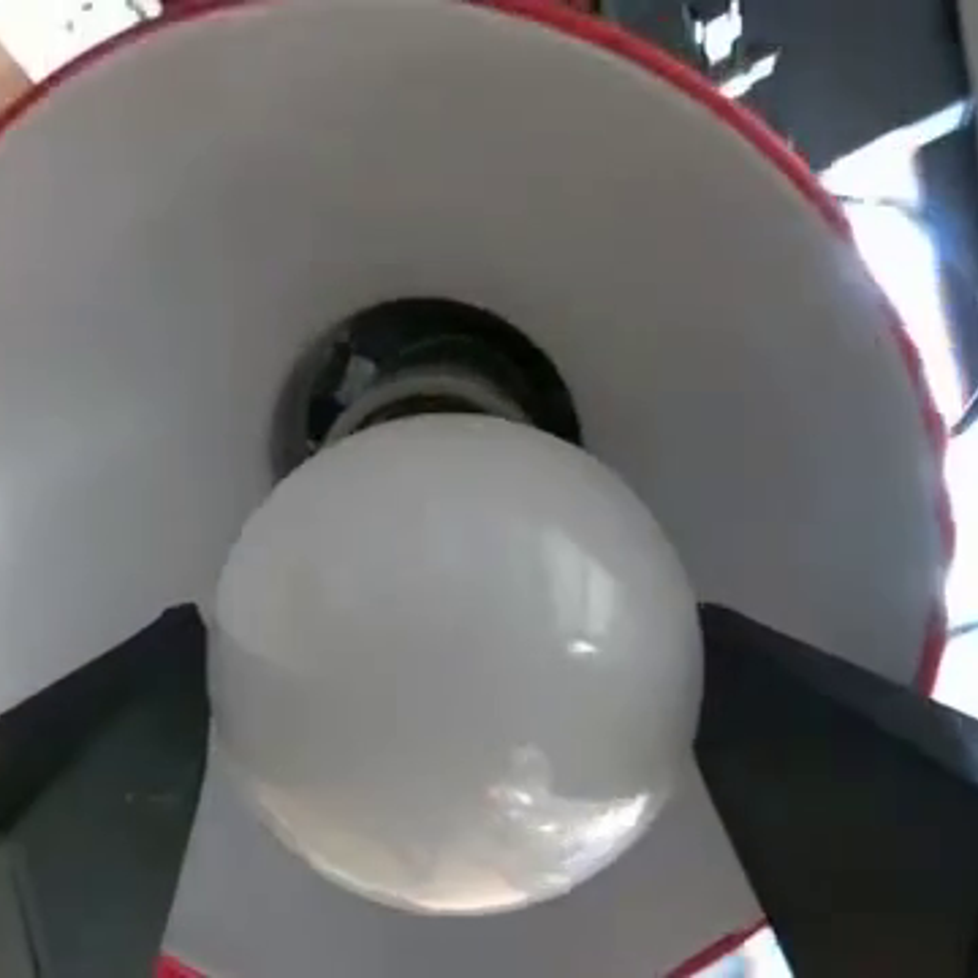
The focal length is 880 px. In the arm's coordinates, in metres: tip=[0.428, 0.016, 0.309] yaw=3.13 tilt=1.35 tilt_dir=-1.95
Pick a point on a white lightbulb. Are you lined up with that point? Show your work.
White lightbulb: pixel (452, 653)
Going straight down, the gripper lands at: (452, 642)
Offset right in the image ≈ -0.013 m
Offset up in the image ≈ -0.012 m
Image right, in the arm's axes = (cos(yaw), sin(yaw)) = (cos(3.13), sin(3.13)) = (-1.000, 0.012)
Image up, in the arm's axes = (-sin(yaw), cos(yaw)) = (-0.012, -1.000)
Move = offset right × image right + offset up × image up = -0.013 × (-1.000, 0.012) + (-0.012) × (-0.012, -1.000) = (0.013, 0.012) m
New position = tip + move = (0.428, 0.016) + (0.013, 0.012) = (0.441, 0.028) m
Length of the move = √(0.013² + 0.012²) = 0.018 m
Lined up (within 0.02 m)? 0.018 < 0.02, so yes
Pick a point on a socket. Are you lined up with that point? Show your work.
Socket: pixel (419, 381)
Going straight down, the gripper lands at: (452, 642)
Offset right in the image ≈ -0.005 m
Offset up in the image ≈ 0.048 m
Image right, in the arm's axes = (cos(yaw), sin(yaw)) = (cos(3.13), sin(3.13)) = (-1.000, 0.012)
Image up, in the arm's axes = (-sin(yaw), cos(yaw)) = (-0.012, -1.000)
Move = offset right × image right + offset up × image up = -0.005 × (-1.000, 0.012) + 0.048 × (-0.012, -1.000) = (0.004, -0.048) m
New position = tip + move = (0.428, 0.016) + (0.004, -0.048) = (0.432, -0.032) m
Length of the move = √(0.004² + (-0.048)²) = 0.048 m
Lined up (within 0.02 m)? 0.048 ≥ 0.02, so no
